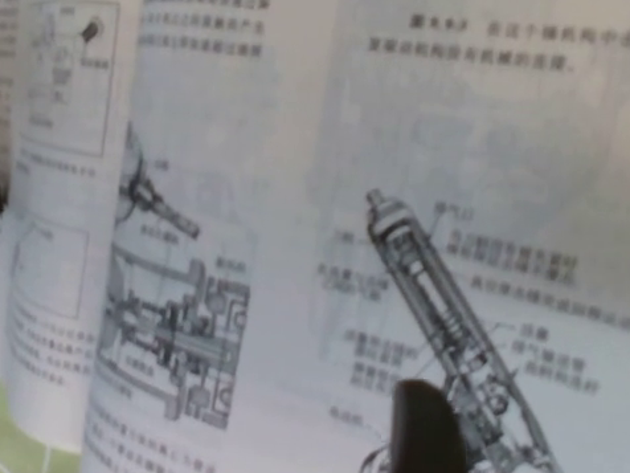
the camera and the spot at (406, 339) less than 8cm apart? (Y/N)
N

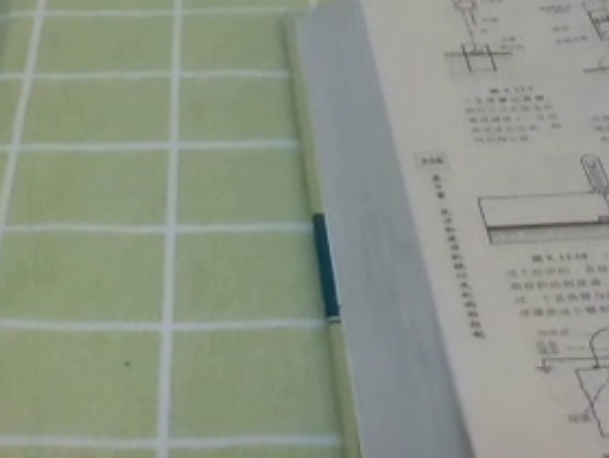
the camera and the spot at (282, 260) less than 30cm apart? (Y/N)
N

